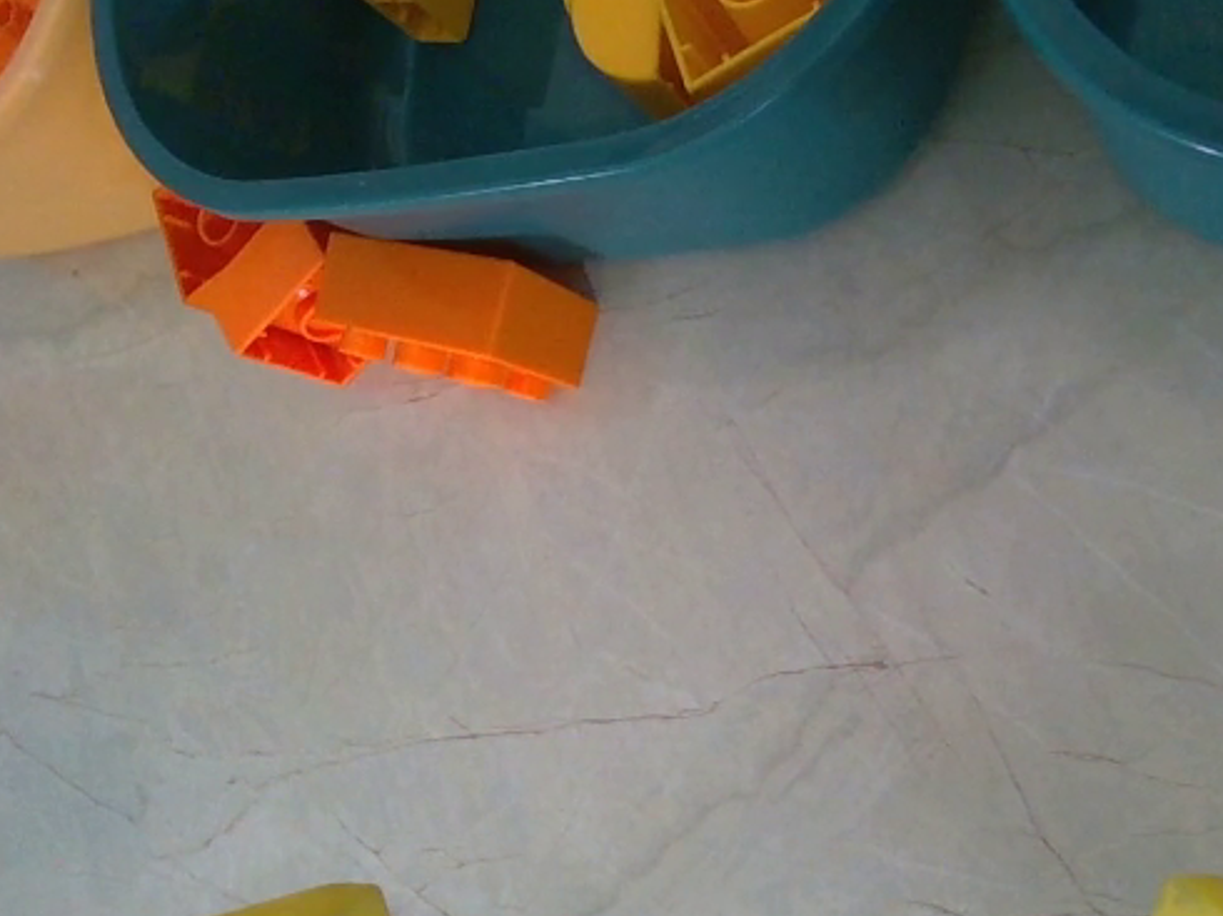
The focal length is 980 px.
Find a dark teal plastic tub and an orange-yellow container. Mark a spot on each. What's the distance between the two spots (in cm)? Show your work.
Dark teal plastic tub: at (260, 91), depth: about 20.6 cm
Orange-yellow container: at (56, 183), depth: about 22.0 cm
Gap in the image plane: about 5.5 cm
Depth gap = 22.0 - 20.6 = 1.4 cm
Total distance = sqrt(gap in the image plane^2 + depth gap^2) = sqrt(5.5^2 + 1.4^2) = 5.7 cm
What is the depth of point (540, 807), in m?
0.213
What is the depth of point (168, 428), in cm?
26.4
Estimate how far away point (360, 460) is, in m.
0.238
